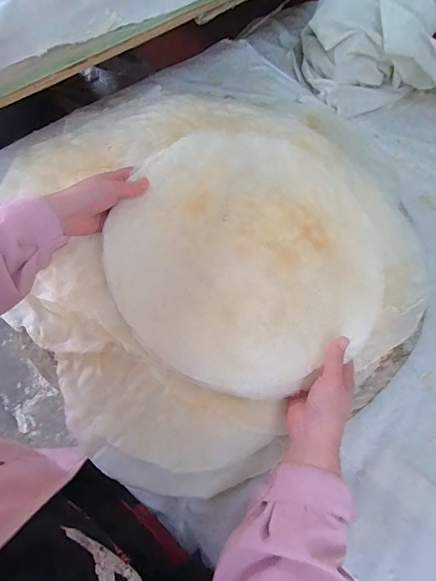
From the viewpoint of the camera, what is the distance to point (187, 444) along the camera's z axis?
0.40 m

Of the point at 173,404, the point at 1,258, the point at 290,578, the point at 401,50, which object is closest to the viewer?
the point at 290,578

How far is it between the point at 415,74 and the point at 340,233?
1.428 feet

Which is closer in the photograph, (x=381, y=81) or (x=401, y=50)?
(x=401, y=50)

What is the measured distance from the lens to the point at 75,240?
1.523ft

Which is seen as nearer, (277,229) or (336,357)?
(336,357)

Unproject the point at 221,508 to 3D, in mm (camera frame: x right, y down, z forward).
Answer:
(3, 246, 388)

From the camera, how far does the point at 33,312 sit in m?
0.47

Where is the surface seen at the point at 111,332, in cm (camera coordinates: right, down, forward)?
(-14.0, 5.5, 45.4)

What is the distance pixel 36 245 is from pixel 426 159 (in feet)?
2.27

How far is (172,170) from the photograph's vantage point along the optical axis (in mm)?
480

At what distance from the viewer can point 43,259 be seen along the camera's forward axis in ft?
1.32

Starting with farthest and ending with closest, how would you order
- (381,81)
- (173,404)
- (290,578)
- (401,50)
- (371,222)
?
(381,81)
(401,50)
(371,222)
(173,404)
(290,578)

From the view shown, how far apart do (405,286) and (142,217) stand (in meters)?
0.39

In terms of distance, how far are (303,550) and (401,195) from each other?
1.820 ft

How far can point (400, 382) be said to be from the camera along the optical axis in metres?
0.47

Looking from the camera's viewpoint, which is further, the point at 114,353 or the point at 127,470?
the point at 114,353

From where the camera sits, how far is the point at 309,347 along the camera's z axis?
41.2 centimetres

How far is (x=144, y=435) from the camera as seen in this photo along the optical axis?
0.40 meters

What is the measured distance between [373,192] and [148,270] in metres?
0.40

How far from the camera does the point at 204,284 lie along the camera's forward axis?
17.34 inches

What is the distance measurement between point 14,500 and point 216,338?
0.787 feet

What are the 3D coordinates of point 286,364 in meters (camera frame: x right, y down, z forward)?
(0.080, 0.086, 0.403)
